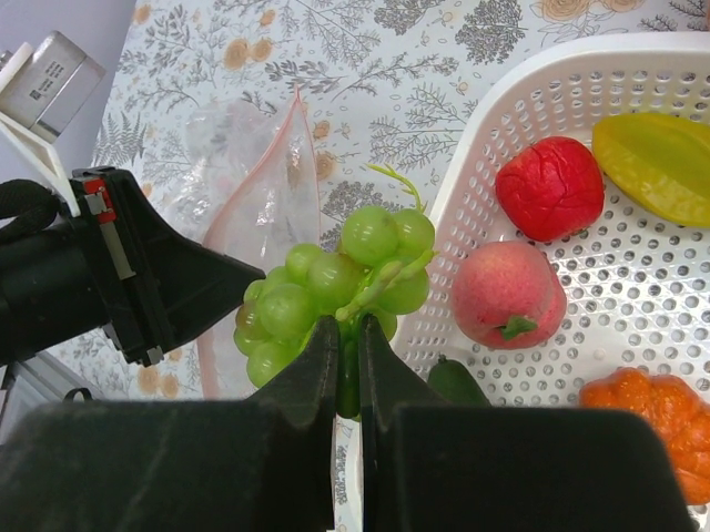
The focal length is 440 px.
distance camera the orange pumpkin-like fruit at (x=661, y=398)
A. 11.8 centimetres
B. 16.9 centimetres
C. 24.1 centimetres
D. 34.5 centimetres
C.
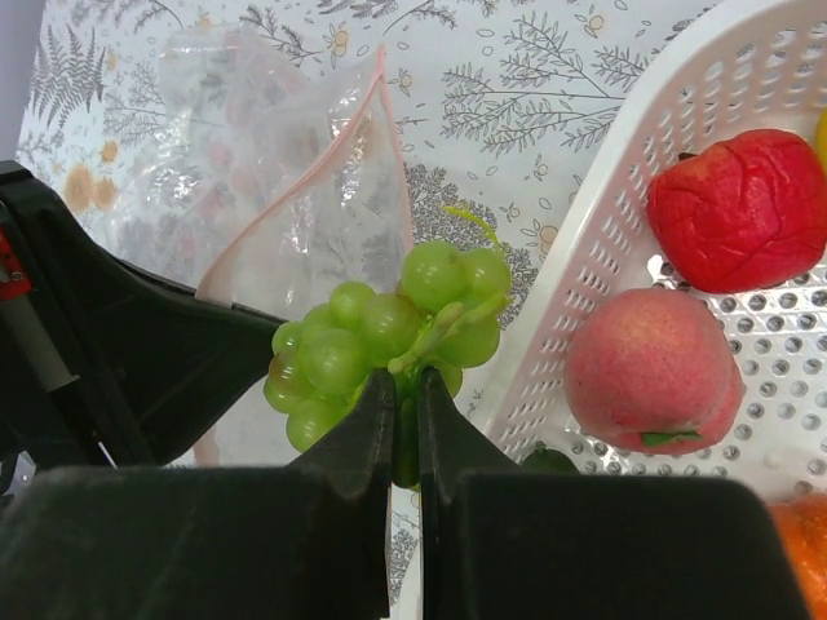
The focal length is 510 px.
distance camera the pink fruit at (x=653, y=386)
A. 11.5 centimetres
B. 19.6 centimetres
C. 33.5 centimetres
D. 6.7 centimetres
B.
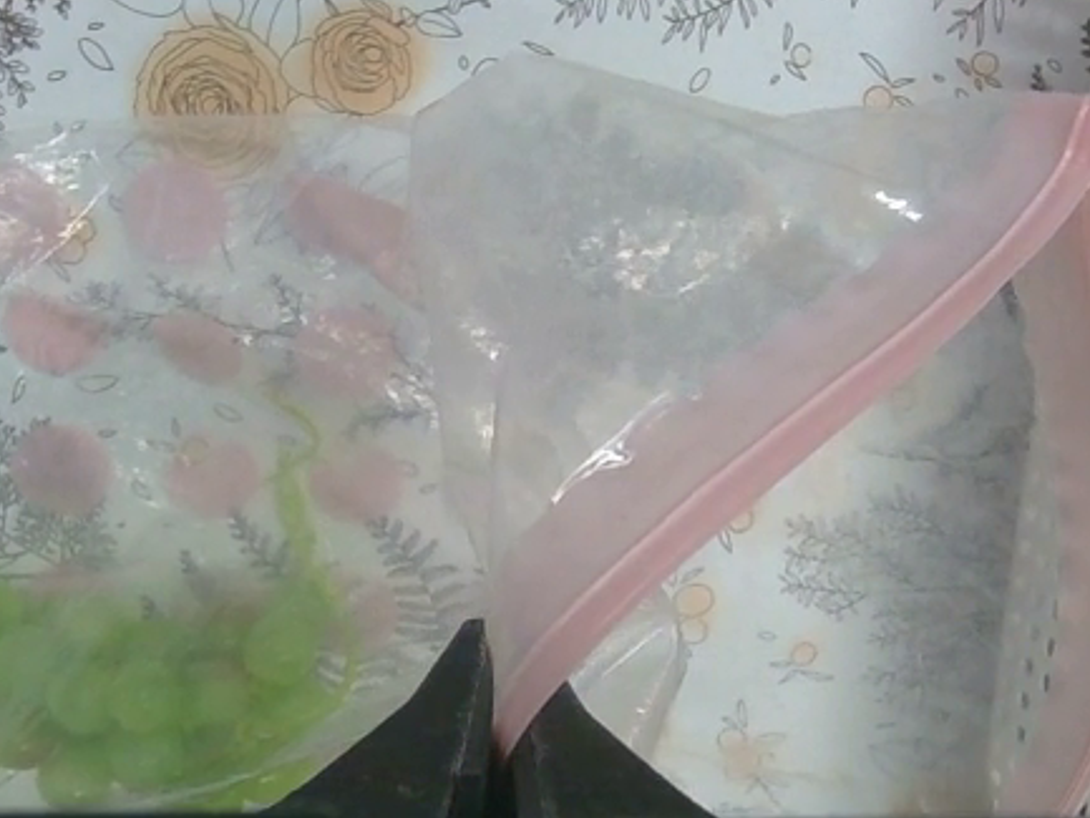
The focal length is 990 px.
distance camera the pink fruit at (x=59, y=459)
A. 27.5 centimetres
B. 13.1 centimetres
A.
